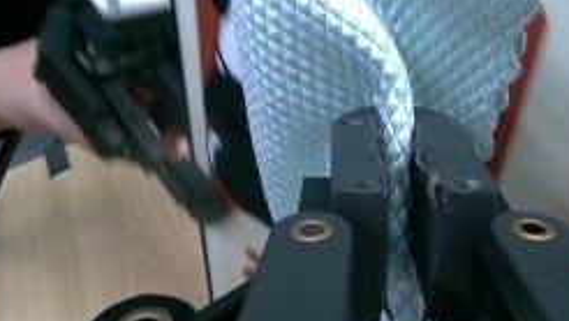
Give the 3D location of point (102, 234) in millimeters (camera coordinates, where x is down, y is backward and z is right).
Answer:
(63, -464, -154)

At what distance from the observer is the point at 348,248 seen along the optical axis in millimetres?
67

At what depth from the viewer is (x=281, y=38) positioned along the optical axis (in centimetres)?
9.8

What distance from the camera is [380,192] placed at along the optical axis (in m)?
0.075

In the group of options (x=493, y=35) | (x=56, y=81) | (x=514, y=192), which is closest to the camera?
(x=493, y=35)

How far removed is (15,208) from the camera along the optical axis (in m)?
0.503

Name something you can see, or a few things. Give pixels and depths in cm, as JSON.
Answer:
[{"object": "pale quilted cloth", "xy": [371, 45], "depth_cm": 9.1}]

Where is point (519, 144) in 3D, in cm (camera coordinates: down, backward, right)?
(-0.5, -14.6, 7.2)

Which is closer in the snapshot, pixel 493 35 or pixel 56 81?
pixel 493 35

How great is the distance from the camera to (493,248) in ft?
0.220

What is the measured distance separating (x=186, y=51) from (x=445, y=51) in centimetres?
15.9

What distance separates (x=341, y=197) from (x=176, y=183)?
0.205m

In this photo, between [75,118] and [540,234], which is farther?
[75,118]

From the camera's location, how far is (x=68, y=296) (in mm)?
433

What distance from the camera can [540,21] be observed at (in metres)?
0.125

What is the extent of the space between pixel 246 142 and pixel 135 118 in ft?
0.227

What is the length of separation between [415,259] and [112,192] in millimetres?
442

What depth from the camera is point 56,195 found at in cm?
50.4
